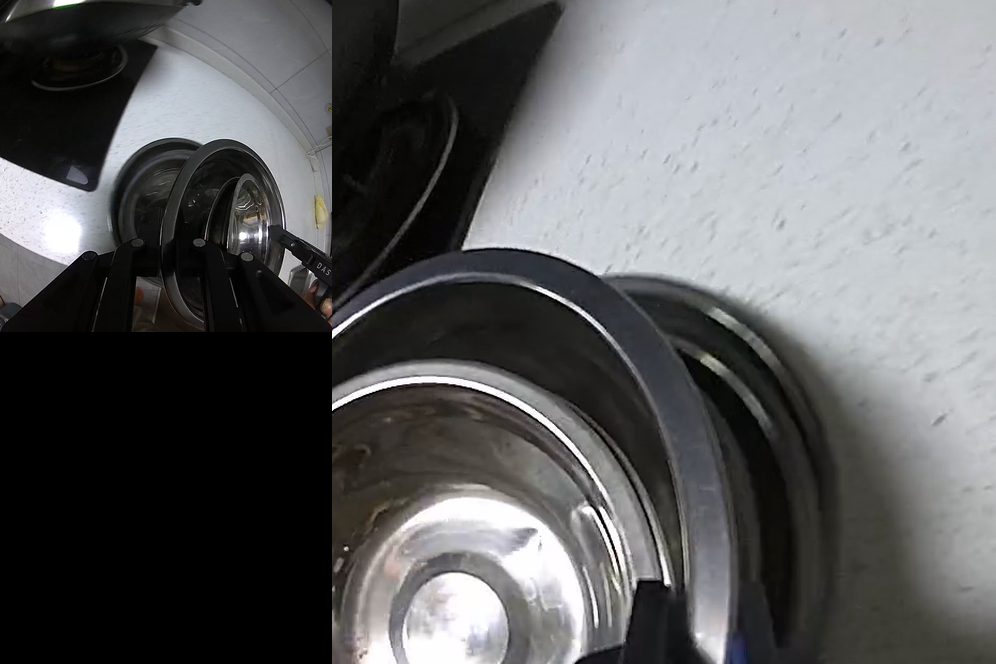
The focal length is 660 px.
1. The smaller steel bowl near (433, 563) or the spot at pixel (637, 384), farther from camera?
smaller steel bowl near (433, 563)
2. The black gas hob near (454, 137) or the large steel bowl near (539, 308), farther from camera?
black gas hob
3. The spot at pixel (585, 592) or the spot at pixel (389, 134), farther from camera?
spot at pixel (389, 134)
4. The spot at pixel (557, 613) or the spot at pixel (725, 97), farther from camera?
spot at pixel (725, 97)
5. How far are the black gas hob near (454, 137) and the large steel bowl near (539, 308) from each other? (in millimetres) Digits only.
299
